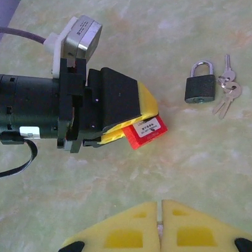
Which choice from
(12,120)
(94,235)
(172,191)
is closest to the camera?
(94,235)

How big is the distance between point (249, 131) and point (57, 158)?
0.254m

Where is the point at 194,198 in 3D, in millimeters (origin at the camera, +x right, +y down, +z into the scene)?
(65, 69, 222)

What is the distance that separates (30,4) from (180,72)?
0.525m

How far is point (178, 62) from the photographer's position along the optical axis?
295mm

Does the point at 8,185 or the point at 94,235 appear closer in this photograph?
the point at 94,235

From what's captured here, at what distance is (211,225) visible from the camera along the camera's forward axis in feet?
0.227

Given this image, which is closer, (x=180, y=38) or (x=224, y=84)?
(x=224, y=84)

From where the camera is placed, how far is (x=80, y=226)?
28.4 cm

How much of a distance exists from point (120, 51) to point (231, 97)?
19.2 cm

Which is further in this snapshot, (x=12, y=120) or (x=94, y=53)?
(x=94, y=53)

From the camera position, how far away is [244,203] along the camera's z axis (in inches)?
7.74

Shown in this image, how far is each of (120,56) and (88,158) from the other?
0.518 ft

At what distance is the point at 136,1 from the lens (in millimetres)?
394

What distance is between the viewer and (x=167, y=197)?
9.37 inches

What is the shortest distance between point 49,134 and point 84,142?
4.1 centimetres

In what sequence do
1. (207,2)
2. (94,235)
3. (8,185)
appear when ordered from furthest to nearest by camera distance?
(8,185), (207,2), (94,235)

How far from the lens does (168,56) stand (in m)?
0.308

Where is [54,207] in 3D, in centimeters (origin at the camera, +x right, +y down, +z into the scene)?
(-8.9, 10.3, 31.8)

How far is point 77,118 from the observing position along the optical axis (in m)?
0.213

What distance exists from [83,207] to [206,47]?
24.0 cm

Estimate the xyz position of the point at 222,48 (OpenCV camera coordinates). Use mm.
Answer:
(112, -90, 267)

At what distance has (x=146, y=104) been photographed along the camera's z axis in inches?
9.12
